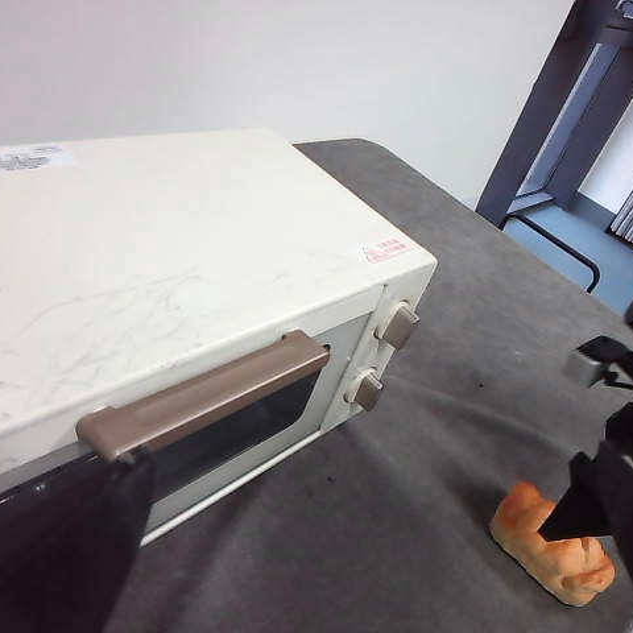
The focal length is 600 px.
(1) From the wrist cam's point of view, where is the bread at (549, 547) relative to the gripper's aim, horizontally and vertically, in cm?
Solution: Right by 13.9 centimetres, then down by 27.9 centimetres.
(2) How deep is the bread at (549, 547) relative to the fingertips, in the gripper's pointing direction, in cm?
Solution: 29.0 centimetres.
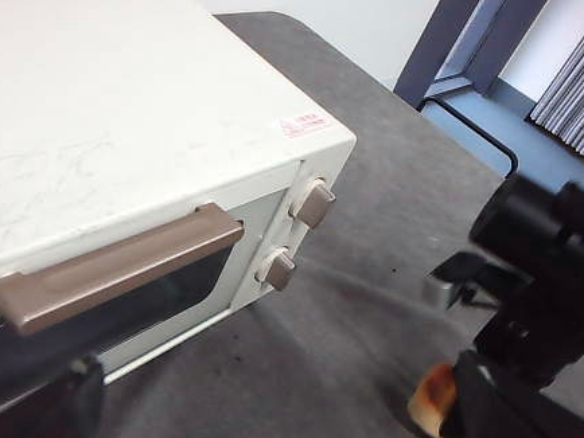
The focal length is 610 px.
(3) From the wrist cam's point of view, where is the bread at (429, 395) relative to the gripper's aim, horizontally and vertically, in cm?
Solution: Right by 12.1 centimetres, then down by 23.9 centimetres.
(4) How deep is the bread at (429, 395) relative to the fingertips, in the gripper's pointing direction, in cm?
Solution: 32.1 centimetres.
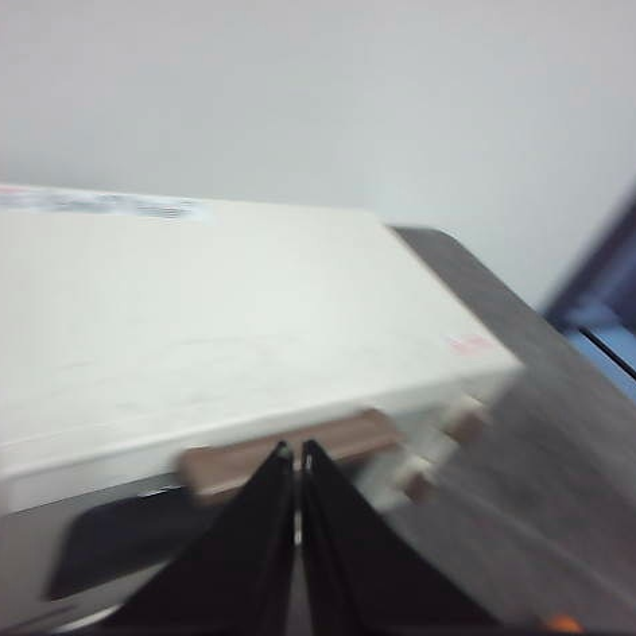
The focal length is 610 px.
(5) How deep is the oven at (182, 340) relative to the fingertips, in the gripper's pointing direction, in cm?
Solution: 19.4 centimetres.
